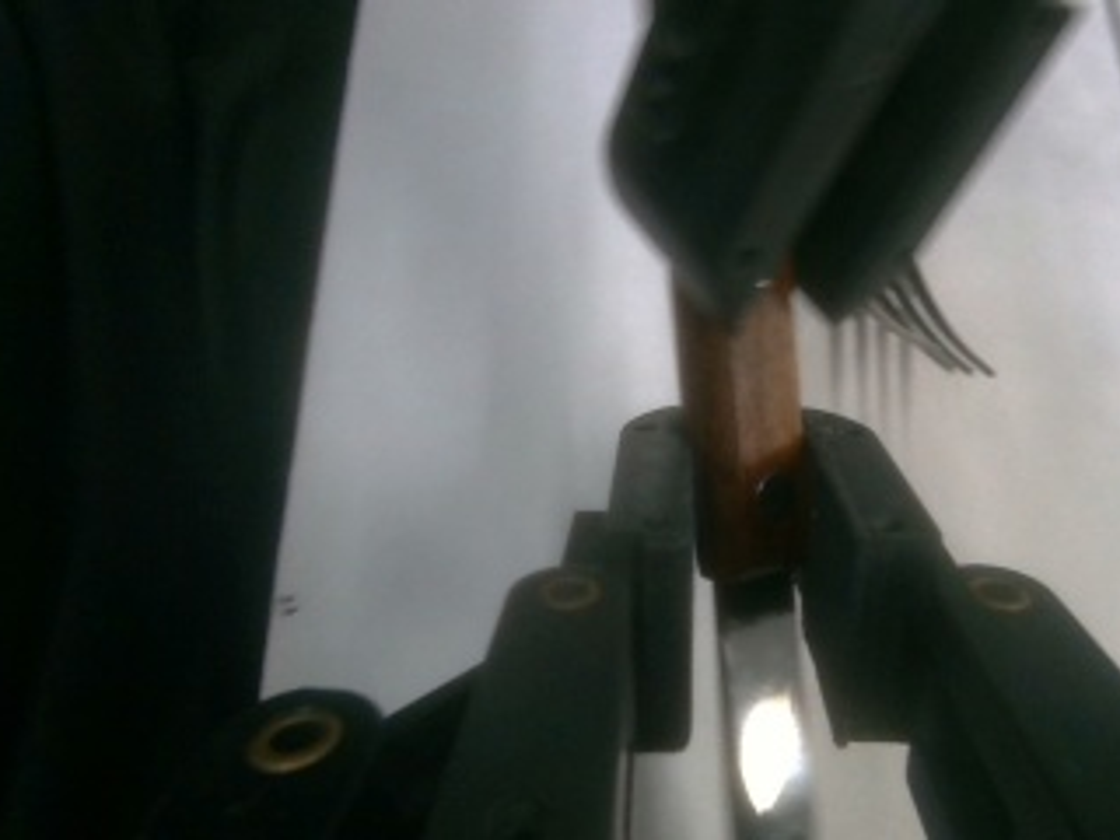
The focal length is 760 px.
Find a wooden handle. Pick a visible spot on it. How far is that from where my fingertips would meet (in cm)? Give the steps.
Where the fingertips would meet: pixel (734, 466), depth ≈ 11.2 cm
Wooden handle: pixel (740, 369), depth ≈ 7.9 cm
Ahead = object depth − fingertip depth = 7.9 − 11.2 = -3.3 cm
Right of the fingertips ≈ -0.2 cm
Down from the fingertips ≈ -1.2 cm
Total distance = √(ahead² + right² + down²) = √((-3.3)² + (-0.2)² + (-1.2)²) = 3.5 cm
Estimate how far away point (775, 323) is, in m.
0.079
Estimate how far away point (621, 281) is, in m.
0.147
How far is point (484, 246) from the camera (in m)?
0.139
